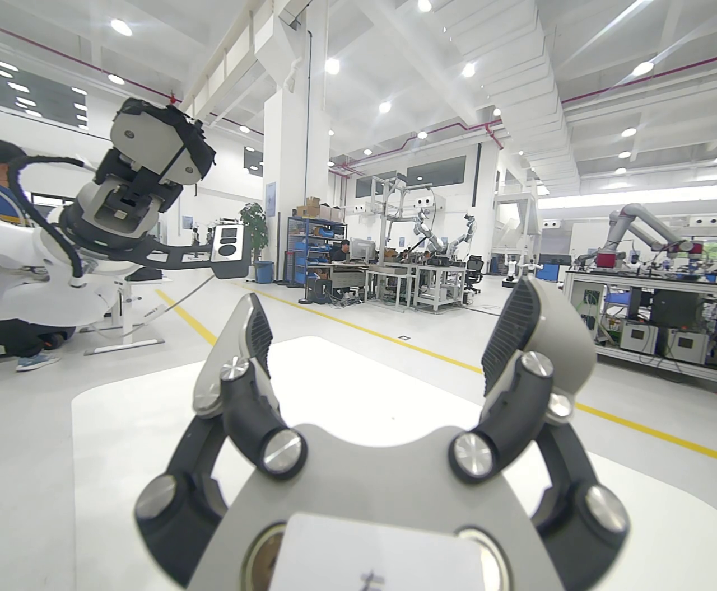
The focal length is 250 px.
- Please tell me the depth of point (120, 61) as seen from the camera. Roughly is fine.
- 555 cm
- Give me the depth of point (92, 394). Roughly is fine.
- 51 cm
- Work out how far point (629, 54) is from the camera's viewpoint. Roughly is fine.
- 380 cm
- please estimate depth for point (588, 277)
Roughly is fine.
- 273 cm
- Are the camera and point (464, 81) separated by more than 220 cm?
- yes
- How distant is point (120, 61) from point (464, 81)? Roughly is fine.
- 754 cm
